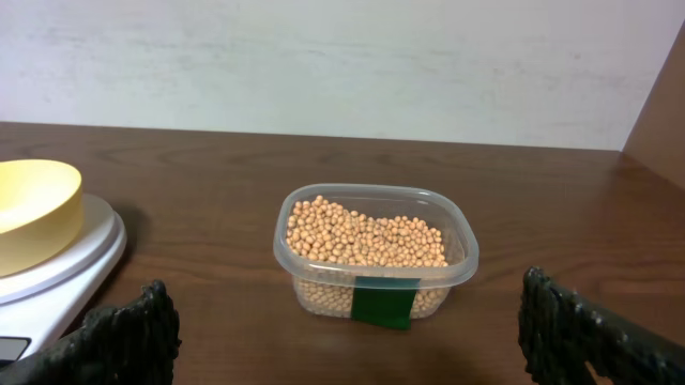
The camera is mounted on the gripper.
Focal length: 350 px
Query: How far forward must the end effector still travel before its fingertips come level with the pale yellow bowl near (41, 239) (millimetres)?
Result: About 147 millimetres.
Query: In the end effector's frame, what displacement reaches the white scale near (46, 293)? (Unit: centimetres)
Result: Shift 22.7 centimetres left, 11.2 centimetres down and 13.6 centimetres forward.
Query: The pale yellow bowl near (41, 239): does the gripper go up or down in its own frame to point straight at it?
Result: It's down.
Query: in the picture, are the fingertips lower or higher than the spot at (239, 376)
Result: The fingertips are higher in the picture.
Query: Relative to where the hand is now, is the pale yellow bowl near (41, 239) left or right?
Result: The pale yellow bowl near (41, 239)? left.
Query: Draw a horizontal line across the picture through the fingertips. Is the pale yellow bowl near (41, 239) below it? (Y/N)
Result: N.
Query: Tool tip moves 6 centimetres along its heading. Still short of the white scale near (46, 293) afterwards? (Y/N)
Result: Y
